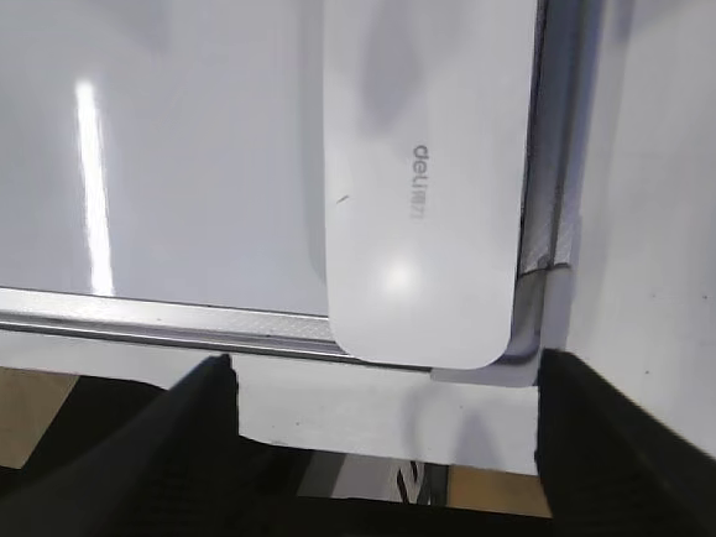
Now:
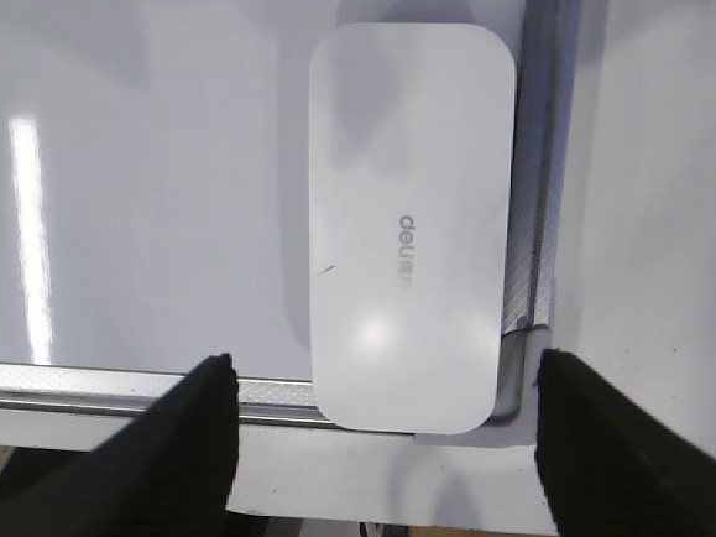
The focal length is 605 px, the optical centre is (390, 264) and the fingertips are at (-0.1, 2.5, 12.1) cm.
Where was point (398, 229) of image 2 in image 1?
[412, 159]
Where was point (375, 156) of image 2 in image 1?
[389, 85]
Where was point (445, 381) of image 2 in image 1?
[459, 315]
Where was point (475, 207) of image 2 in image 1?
[491, 135]
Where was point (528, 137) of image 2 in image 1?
[553, 67]
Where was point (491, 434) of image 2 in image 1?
[508, 373]
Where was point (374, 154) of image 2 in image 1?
[387, 83]
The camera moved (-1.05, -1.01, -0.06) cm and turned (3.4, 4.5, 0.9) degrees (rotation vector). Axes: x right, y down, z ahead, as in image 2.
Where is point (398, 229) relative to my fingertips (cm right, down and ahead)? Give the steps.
Same point in image 1: (412, 159)
Lens distortion: small
With the camera's turn undone = (412, 159) rotated by (-3.4, -4.5, -0.9) degrees = (363, 196)
Parallax in x = 363 − 398 = -35 px
Pixels from centre = 363 − 390 = -27 px
Depth = (focal length × move right − pixels from centre × move ahead) ÷ parallax = (605 × (-1.05) − (-27) × (-0.06)) ÷ (-35) = (-635.25 − 1.62) ÷ (-35) = -636.87 ÷ (-35) = 18.2 cm
Right of the camera = (x − centre x) × depth ÷ focal length = (398 − 390) × 18.2 ÷ 605 = 0.2 cm
Down from the camera = (y − centre y) × depth ÷ focal length = (229 − 264) × 18.2 ÷ 605 = -1.1 cm
Offset = (right, down, depth) − fingertips = (0.2, -1.1, 18.2) − (-0.1, 2.5, 12.1) = (0.3, -3.6, 6.1) cm
Would the fingertips close on that exact spot? no
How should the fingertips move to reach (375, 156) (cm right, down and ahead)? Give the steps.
Same point in image 1: (389, 85)
Lens distortion: small
With the camera's turn undone = (389, 85) rotated by (-3.4, -4.5, -0.9) degrees = (339, 123)
Parallax in x = 339 − 375 = -36 px
Pixels from centre = 339 − 390 = -51 px
Depth = (focal length × move right − pixels from centre × move ahead) ÷ parallax = (605 × (-1.05) − (-51) × (-0.06)) ÷ (-36) = (-635.25 − 3.06) ÷ (-36) = -638.31 ÷ (-36) = 17.7 cm
Right of the camera = (x − centre x) × depth ÷ focal length = (375 − 390) × 17.7 ÷ 605 = -0.4 cm
Down from the camera = (y − centre y) × depth ÷ focal length = (156 − 264) × 17.7 ÷ 605 = -3.2 cm
Offset = (right, down, depth) − fingertips = (-0.4, -3.2, 17.7) − (-0.1, 2.5, 12.1) = (-0.3, -5.7, 5.6) cm
Would the fingertips close on that exact spot? no
